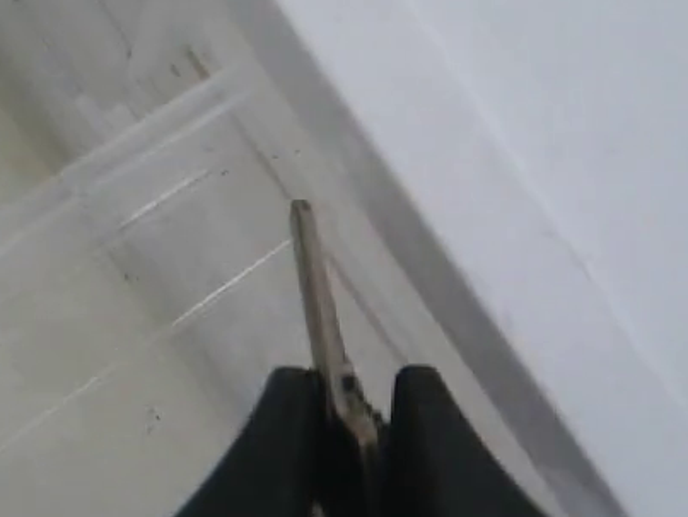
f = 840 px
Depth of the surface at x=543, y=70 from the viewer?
About 15 cm.
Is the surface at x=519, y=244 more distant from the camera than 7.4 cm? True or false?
true
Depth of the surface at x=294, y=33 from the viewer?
It's about 13 cm away.
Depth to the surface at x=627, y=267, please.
That's 15 cm.
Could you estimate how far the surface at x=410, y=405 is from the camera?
About 10 cm.
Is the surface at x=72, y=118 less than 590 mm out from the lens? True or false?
true
